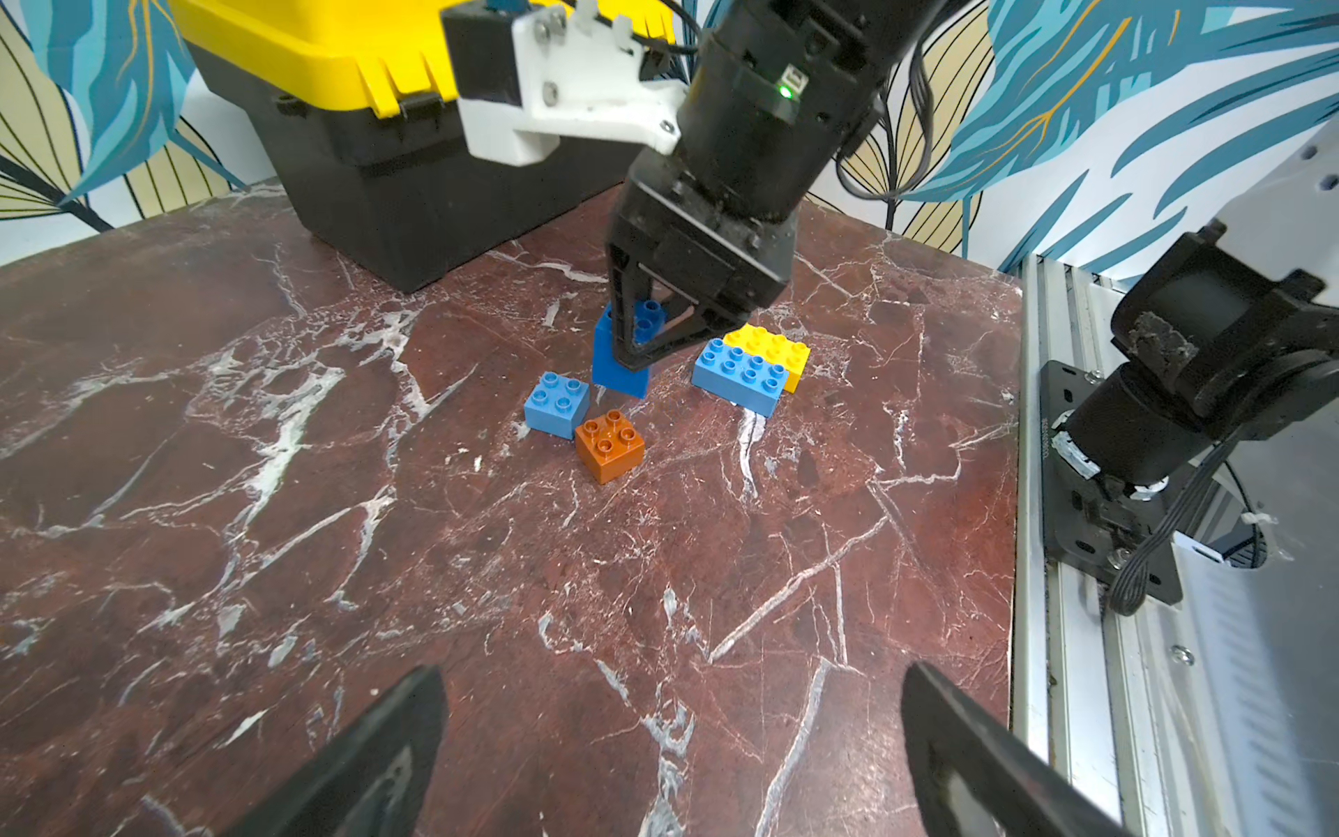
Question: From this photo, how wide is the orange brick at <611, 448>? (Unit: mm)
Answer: ~36 millimeters.

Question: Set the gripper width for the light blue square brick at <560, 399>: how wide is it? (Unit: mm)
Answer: ~37 millimeters.

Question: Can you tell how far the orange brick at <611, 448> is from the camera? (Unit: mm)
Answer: ~278 millimeters.

